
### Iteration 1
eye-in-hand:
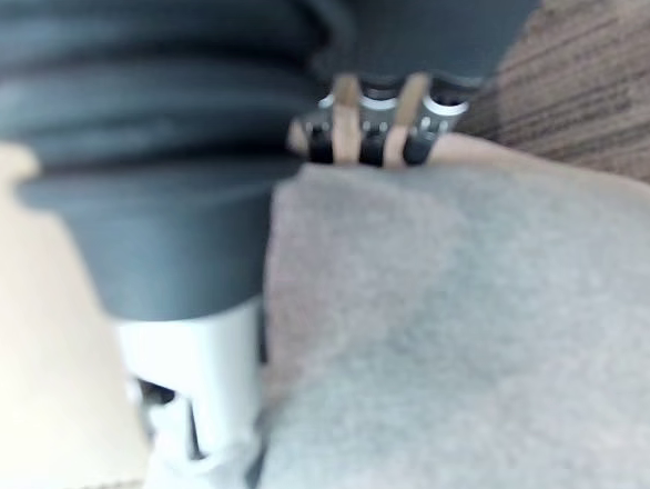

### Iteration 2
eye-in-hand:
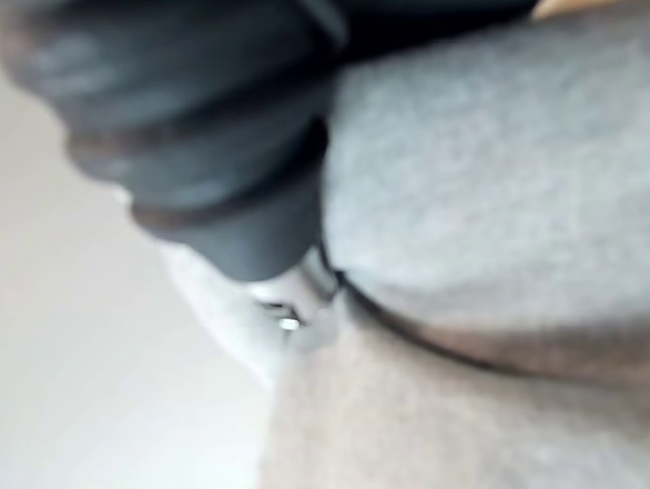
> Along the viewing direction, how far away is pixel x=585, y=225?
0.059 m
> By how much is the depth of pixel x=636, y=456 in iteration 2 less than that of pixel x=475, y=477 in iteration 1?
0.036 m
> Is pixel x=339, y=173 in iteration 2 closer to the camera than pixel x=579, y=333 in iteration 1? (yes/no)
yes
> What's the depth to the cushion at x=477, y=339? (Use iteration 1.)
0.109 m
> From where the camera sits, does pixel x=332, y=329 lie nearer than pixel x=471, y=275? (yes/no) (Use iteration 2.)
no
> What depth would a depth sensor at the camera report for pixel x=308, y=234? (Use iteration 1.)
0.126 m
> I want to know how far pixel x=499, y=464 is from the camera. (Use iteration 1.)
0.089 m
